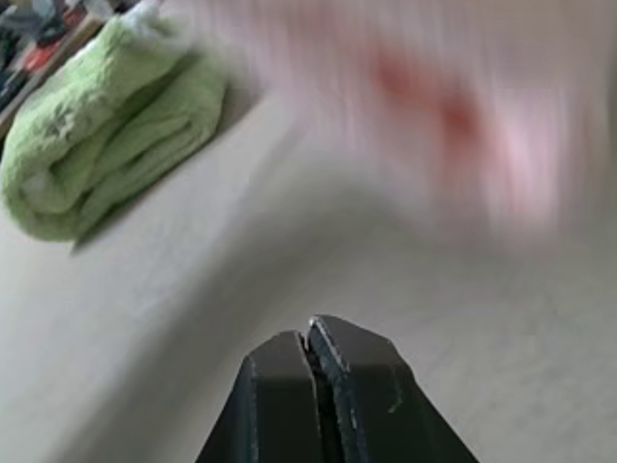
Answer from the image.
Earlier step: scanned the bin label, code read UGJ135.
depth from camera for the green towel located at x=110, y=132 roughly 17.1 in
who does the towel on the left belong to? Can't tell who owns it from the photo.
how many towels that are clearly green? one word One
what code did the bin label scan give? UGJ135
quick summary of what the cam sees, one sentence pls Dark gripper jaws at the bottom over a pale surface, with a folded light green towel at upper left and a blurry pinkish-white thing with red patches at upper right.
